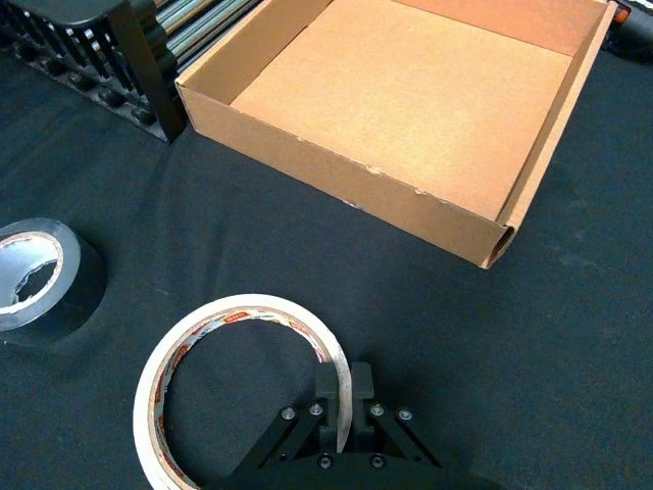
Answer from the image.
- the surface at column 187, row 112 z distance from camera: 247 millimeters.
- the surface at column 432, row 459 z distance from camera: 134 millimeters.
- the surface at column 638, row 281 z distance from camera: 201 millimeters.
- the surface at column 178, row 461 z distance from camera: 168 millimeters.
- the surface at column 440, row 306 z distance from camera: 198 millimeters.
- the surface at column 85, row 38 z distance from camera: 219 millimeters.
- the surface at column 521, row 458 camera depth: 164 millimeters.
